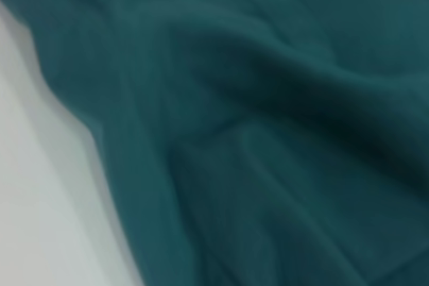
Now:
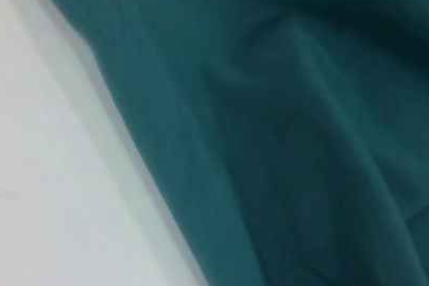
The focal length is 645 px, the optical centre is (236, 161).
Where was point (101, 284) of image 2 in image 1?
out of view
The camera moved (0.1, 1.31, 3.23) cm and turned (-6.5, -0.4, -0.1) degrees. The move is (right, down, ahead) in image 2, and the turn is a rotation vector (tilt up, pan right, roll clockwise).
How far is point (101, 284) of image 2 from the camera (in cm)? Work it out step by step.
Same point in image 1: out of view, so can't triangulate
Depth by eye ≈ 19.7 cm
